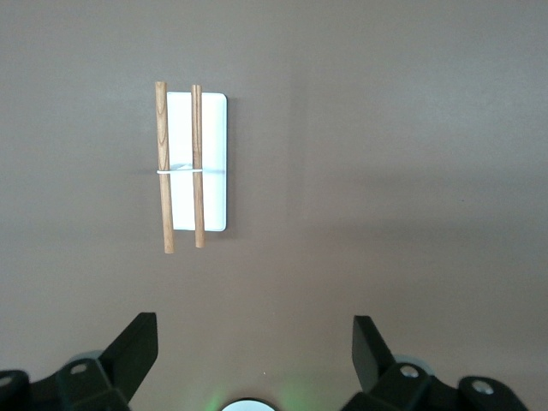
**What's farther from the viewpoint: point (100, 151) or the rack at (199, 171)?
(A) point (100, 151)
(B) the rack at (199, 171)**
(A) point (100, 151)

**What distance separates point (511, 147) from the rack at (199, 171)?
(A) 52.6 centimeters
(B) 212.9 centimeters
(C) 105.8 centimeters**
(A) 52.6 centimeters

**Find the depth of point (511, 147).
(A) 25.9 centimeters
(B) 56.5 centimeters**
(B) 56.5 centimeters

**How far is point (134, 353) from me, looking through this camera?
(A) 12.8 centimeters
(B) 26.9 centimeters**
(A) 12.8 centimeters

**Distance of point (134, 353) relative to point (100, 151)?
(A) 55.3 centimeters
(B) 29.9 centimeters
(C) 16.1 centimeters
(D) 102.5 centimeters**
(A) 55.3 centimeters

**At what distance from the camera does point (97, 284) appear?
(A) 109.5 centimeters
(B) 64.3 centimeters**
(B) 64.3 centimeters

